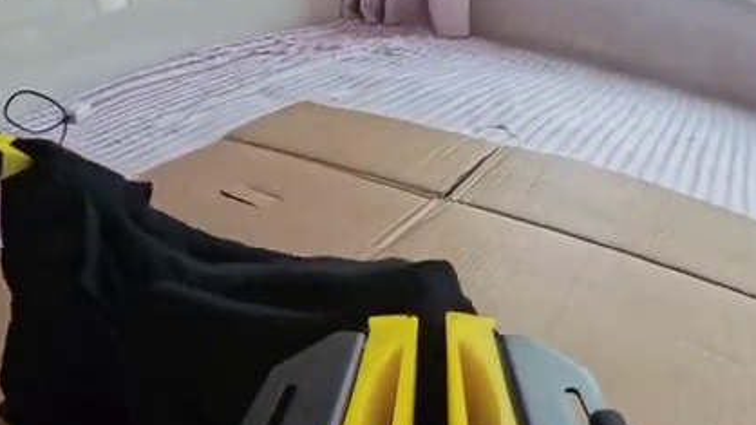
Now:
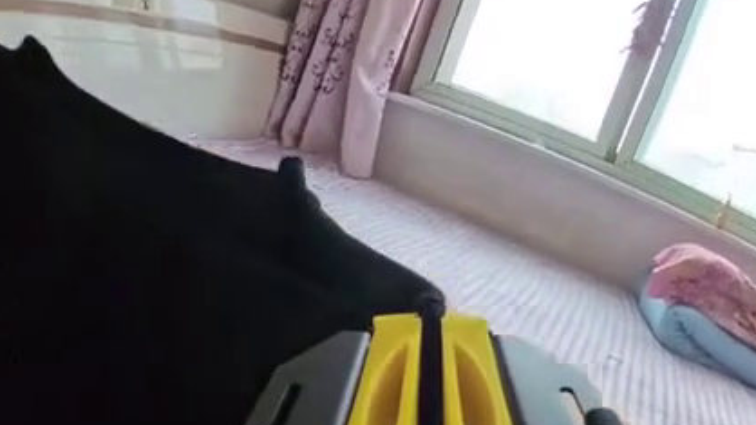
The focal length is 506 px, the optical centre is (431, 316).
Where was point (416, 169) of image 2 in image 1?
[519, 15]
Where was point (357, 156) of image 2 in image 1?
[449, 14]
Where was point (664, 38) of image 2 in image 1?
out of view
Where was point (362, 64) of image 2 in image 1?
out of view
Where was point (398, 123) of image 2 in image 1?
out of view
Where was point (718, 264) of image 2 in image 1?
out of view
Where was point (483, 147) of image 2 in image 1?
out of view
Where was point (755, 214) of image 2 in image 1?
out of view
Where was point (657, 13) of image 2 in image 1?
out of view
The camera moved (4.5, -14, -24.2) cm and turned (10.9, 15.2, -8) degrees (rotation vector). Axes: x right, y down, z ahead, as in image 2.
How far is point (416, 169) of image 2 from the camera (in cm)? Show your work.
Same point in image 1: (519, 15)
Lens distortion: too large to triangulate
Depth: about 251.3 cm
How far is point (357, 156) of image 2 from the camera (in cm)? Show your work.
Same point in image 1: (449, 14)
Lens distortion: too large to triangulate
Depth: about 240.4 cm
